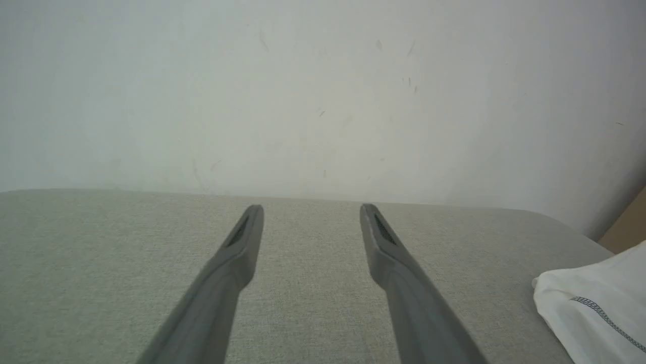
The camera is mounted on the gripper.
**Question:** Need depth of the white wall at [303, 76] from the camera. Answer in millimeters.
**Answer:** 450 millimeters

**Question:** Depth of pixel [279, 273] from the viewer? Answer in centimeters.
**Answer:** 24 centimeters

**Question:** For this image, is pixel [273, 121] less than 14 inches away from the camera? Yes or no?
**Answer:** no

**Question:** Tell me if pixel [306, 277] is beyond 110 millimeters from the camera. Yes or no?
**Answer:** yes

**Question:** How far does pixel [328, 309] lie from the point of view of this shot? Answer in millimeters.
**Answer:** 213 millimeters

